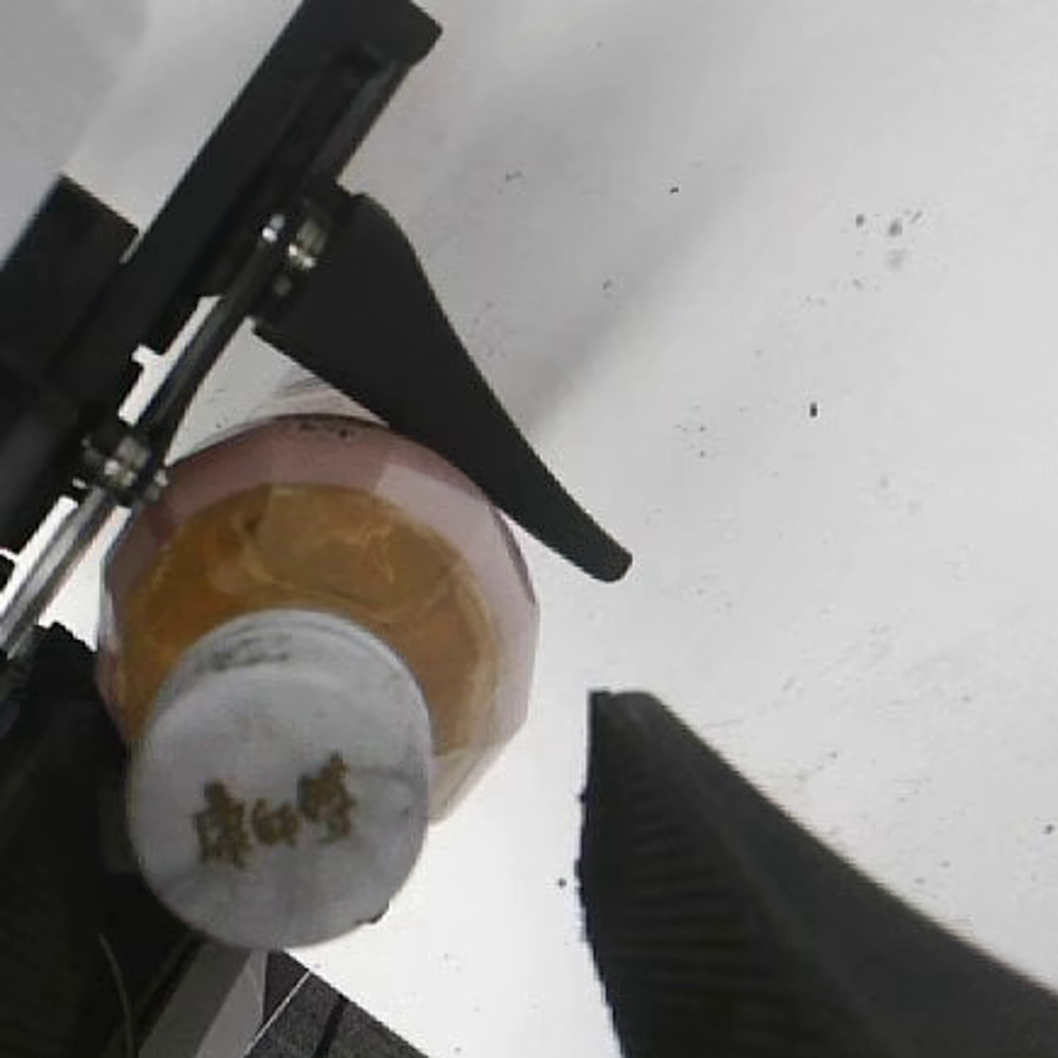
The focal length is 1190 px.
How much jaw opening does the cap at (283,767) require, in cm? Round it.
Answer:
3 cm
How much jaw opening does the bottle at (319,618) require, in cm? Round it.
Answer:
6 cm
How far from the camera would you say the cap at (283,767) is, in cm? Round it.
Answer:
12 cm
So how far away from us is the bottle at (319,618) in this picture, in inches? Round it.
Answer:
5 in
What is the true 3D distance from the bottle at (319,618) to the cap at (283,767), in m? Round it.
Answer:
0.02 m
